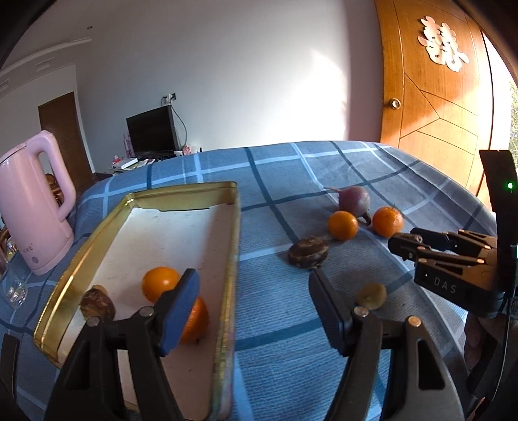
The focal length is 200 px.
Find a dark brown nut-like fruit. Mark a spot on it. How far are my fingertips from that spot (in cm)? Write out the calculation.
Where the fingertips would meet: at (253, 272), depth ≈ 13.1 cm
Dark brown nut-like fruit: at (308, 253), depth ≈ 19.1 cm
Forward = object depth - fingertip depth = 19.1 - 13.1 = 6.0 cm
Right of the fingertips ≈ 5.5 cm
Down from the fingertips ≈ -0.2 cm
Straight-line distance = sqrt(forward^2 + right^2 + down^2) = sqrt(6.0^2 + 5.5^2 + (-0.2)^2) = 8.1 cm
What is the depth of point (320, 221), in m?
0.275
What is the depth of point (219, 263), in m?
0.217
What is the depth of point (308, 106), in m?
1.079
